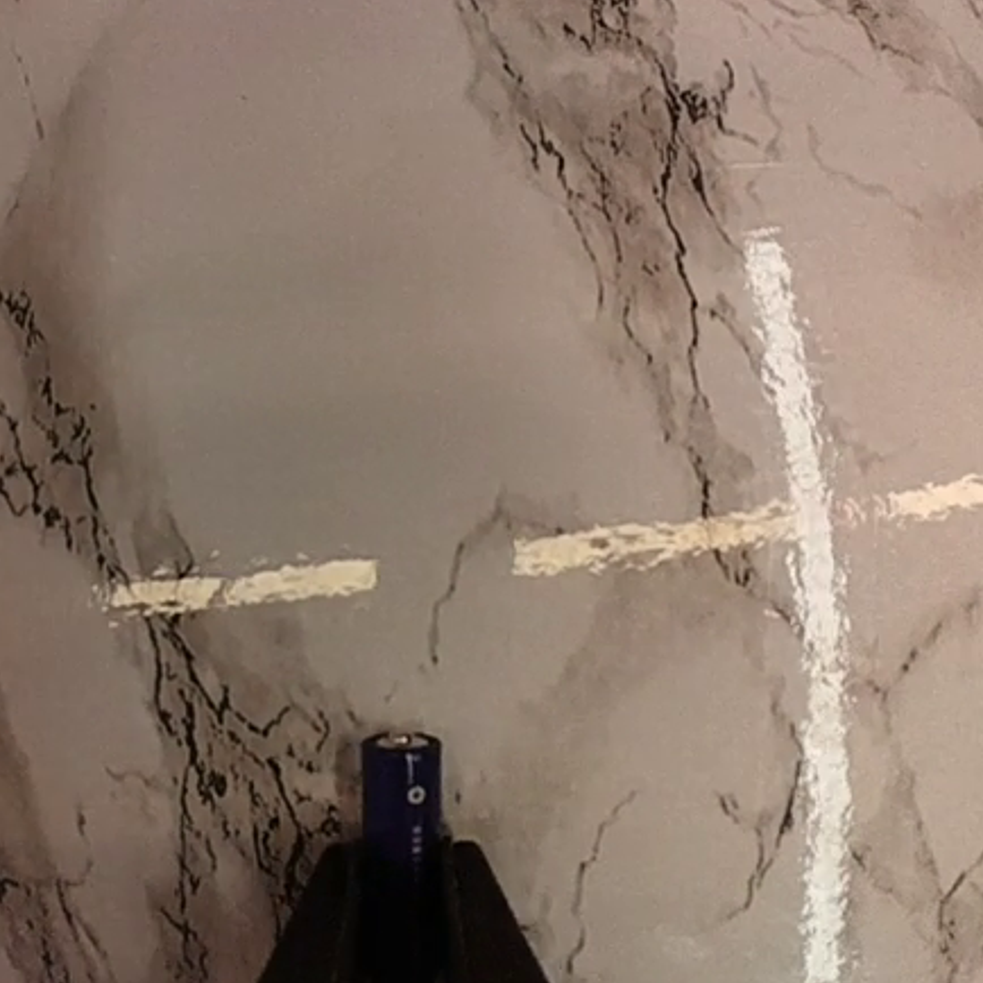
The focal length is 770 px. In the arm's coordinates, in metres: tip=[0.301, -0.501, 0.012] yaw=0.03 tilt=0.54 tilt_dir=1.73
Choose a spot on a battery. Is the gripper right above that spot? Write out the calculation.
Battery: pixel (404, 927)
Going straight down, the gripper lands at: (402, 875)
Error right in the picture ≈ 0.000 m
Error up in the picture ≈ -0.006 m
Picture right, in the arm's axes = (cos(yaw), sin(yaw)) = (cos(0.03), sin(0.03)) = (1.000, 0.030)
Picture up, in the arm's axes = (-sin(yaw), cos(yaw)) = (-0.030, 1.000)
Move = error right · picture right + error up · picture up = 0.000 · (1.000, 0.030) + (-0.006) · (-0.030, 1.000) = (0.000, -0.006) m
Target = tip + move = (0.301, -0.501) + (0.000, -0.006) = (0.301, -0.507) m
Length of the move = √(0.000² + (-0.006)²) = 0.006 m
Lined up (within 0.02 m)? 0.006 < 0.02, so yes
